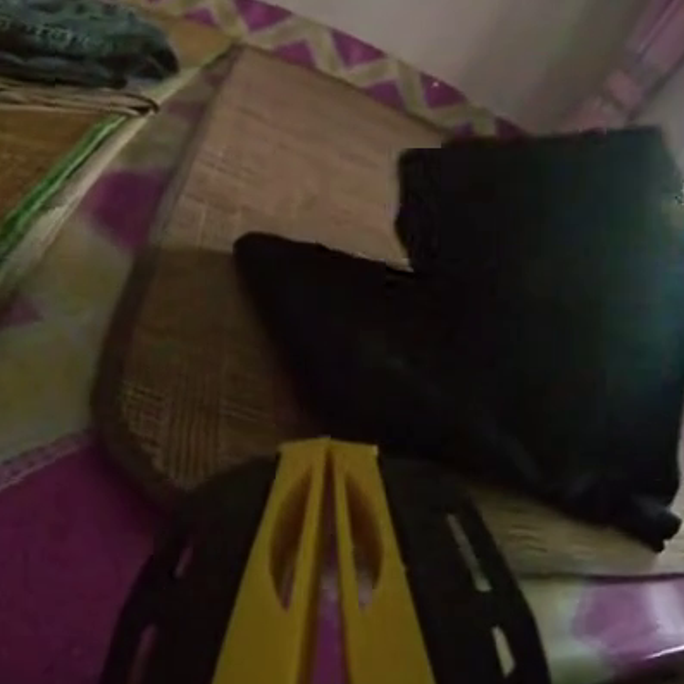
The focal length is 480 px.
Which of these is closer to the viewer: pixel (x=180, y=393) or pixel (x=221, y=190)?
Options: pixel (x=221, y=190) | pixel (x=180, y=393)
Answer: pixel (x=180, y=393)
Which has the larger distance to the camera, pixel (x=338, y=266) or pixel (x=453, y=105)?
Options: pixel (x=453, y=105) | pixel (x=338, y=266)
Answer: pixel (x=453, y=105)
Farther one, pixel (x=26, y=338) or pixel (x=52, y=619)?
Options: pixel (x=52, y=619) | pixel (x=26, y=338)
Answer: pixel (x=26, y=338)
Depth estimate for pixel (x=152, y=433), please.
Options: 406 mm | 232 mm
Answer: 232 mm
